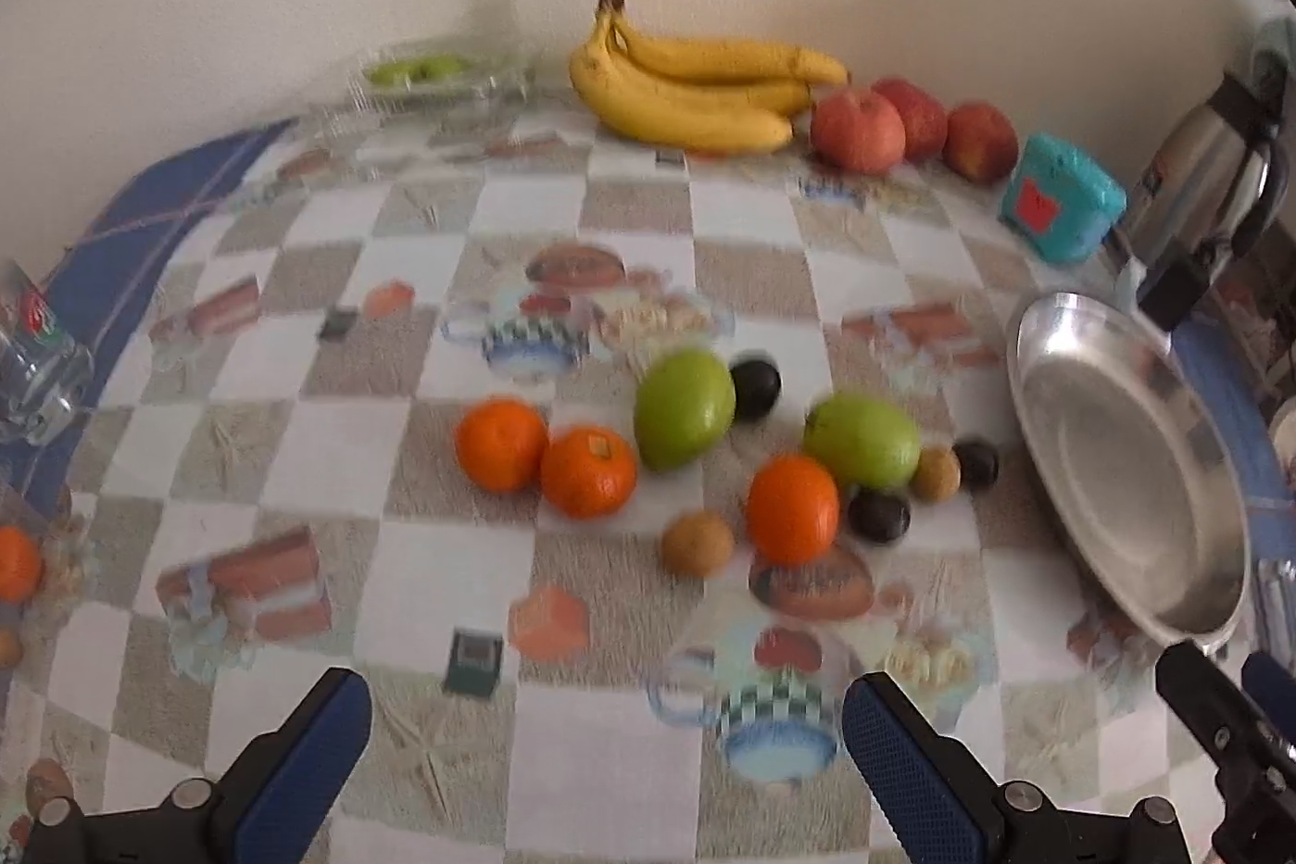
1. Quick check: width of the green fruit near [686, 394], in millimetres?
42 mm
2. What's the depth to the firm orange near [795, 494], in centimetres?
19.1 cm
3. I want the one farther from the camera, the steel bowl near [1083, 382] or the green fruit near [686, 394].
the steel bowl
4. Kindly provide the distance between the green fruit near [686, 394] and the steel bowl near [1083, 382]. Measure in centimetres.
28.2 cm
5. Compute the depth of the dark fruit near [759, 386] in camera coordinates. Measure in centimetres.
22.9 cm
